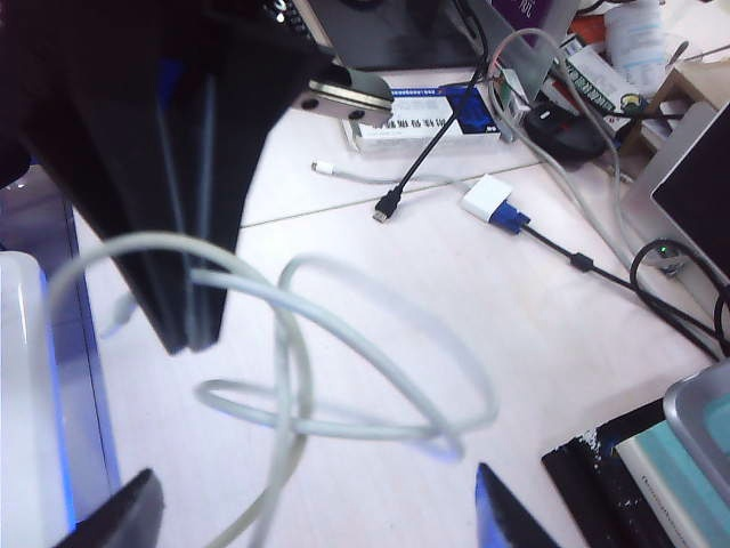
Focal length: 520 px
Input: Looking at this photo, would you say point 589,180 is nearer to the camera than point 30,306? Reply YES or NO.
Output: NO
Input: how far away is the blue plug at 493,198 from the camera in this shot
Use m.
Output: Roughly 0.61m.
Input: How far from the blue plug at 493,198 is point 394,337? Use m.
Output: Looks like 0.22m.
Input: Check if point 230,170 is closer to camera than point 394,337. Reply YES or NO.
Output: YES
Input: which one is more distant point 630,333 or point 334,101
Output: I think point 630,333.
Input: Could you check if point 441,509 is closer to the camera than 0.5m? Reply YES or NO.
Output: YES
